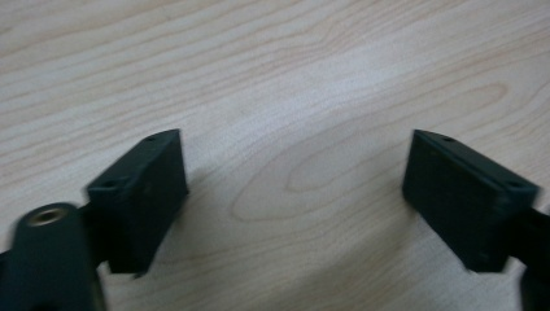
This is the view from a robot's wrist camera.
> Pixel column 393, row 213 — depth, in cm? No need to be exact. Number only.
10
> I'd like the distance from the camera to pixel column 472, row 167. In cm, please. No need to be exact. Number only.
7
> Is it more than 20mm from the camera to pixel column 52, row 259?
yes
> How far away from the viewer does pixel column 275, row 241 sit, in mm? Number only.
97
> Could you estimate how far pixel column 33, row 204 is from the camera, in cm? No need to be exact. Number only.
10
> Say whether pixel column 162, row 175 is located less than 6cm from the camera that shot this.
no
